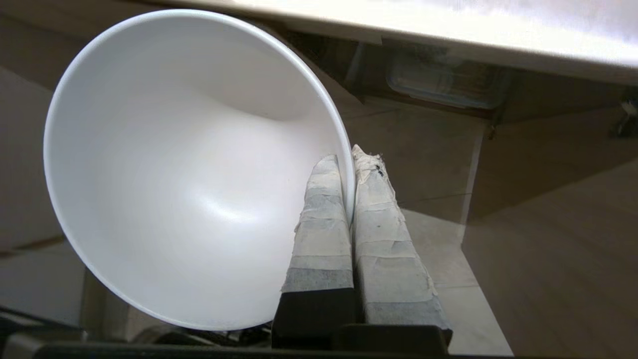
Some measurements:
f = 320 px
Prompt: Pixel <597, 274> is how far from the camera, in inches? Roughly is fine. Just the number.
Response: 14

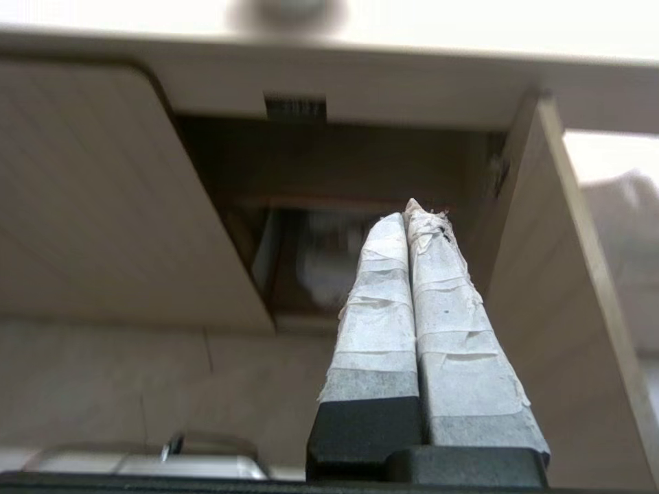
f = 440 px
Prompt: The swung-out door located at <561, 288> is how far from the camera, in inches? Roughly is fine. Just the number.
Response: 14

